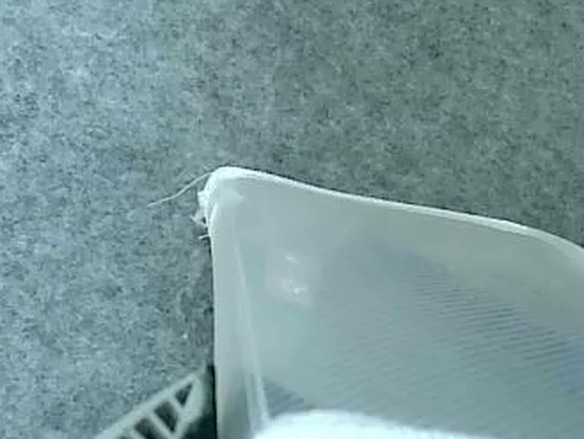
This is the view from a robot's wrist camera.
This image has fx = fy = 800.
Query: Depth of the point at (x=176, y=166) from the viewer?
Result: The z-distance from the camera to the point at (x=176, y=166) is 318 millimetres.
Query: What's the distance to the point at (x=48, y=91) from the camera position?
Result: The point at (x=48, y=91) lies at roughly 322 millimetres from the camera.
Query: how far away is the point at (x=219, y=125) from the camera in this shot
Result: The point at (x=219, y=125) lies at roughly 328 millimetres from the camera.
